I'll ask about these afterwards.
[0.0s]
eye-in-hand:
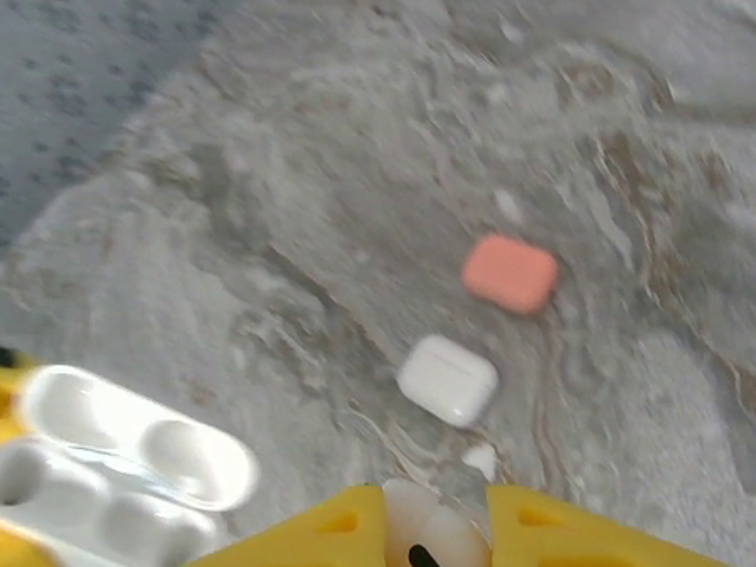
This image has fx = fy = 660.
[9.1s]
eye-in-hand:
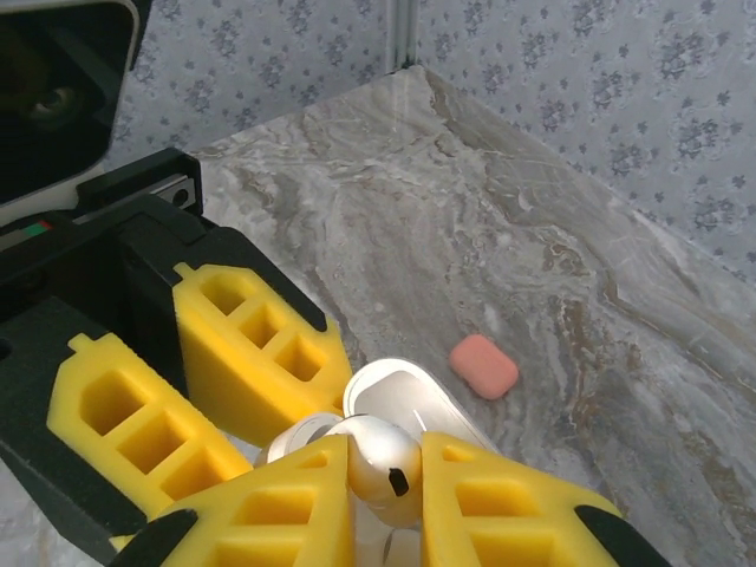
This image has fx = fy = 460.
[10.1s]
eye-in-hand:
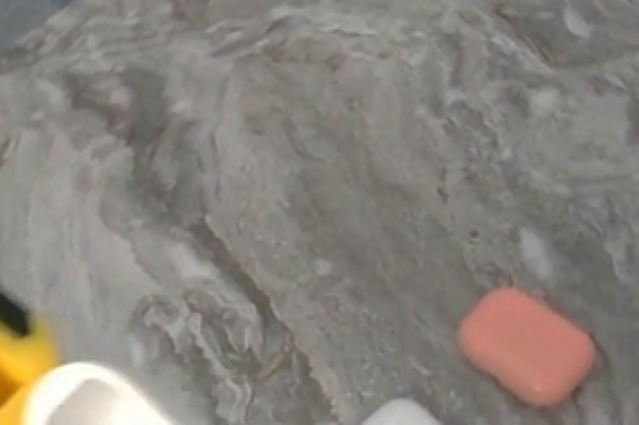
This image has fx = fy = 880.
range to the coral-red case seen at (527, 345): 16.3 inches
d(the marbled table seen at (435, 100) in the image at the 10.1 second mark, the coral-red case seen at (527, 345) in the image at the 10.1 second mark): 7.5 inches
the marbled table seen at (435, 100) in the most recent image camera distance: 21.8 inches
